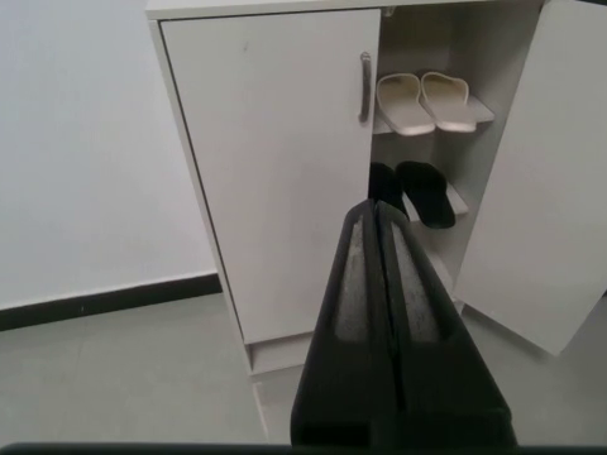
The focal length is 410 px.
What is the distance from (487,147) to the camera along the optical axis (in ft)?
2.60

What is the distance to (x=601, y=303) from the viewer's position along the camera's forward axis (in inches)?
46.14

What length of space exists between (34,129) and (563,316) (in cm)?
114.7

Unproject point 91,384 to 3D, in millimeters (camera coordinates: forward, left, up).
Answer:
(1082, 534, -399)

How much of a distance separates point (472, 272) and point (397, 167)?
1.037 ft

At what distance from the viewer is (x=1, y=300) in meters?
1.14

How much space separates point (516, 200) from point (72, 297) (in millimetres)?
1138

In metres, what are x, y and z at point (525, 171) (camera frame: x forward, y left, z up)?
(0.720, -0.407, 0.104)

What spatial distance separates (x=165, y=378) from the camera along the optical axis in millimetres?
1084

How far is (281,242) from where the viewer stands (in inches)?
29.83

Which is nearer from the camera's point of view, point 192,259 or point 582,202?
point 582,202

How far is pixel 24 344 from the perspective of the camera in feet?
3.84

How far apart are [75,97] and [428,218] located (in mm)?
753

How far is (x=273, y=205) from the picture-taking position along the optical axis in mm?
698

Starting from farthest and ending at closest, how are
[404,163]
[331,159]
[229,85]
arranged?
1. [404,163]
2. [331,159]
3. [229,85]

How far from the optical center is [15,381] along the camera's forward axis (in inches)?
43.41

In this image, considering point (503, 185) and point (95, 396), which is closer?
point (503, 185)

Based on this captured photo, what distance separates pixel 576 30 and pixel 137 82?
0.77 metres

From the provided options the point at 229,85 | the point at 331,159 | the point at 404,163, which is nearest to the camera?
the point at 229,85

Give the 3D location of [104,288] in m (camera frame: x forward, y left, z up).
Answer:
(1.175, 0.543, -0.168)

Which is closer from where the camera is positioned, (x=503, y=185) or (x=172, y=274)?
(x=503, y=185)

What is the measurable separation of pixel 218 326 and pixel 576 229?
918 millimetres

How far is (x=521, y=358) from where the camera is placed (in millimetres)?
1080
